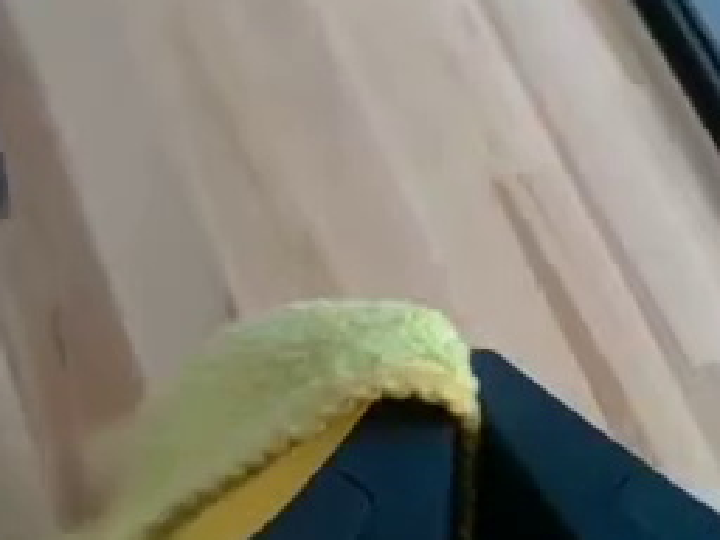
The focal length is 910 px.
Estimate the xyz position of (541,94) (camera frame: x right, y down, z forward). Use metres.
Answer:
(0.095, -0.092, 0.472)

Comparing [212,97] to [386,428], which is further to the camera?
[212,97]

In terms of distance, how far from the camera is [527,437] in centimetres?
8.1

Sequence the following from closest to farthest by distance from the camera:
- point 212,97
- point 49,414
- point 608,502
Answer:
point 608,502 → point 49,414 → point 212,97

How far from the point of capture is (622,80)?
0.493 metres

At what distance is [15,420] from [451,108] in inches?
9.73

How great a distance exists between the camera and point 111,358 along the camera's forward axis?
350 mm

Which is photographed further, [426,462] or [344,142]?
[344,142]

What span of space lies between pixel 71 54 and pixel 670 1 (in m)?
0.323

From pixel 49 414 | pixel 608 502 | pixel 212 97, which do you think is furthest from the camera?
pixel 212 97

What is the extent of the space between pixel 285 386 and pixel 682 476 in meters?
0.347

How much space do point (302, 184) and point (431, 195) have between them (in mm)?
62

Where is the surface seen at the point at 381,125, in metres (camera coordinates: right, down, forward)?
(0.010, -0.069, 0.434)

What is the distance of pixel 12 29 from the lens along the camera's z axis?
396 millimetres

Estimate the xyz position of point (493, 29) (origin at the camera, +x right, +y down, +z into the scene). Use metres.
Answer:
(0.071, -0.128, 0.481)

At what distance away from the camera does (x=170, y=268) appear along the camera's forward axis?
0.373m

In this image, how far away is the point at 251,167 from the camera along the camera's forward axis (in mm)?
403

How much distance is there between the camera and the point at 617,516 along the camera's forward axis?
67 millimetres

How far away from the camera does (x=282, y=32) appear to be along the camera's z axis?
43.9cm

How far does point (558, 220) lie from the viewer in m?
0.441

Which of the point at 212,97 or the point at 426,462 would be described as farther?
the point at 212,97

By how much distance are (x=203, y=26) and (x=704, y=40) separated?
0.273 m

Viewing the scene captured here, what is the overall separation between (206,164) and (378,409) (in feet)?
1.058
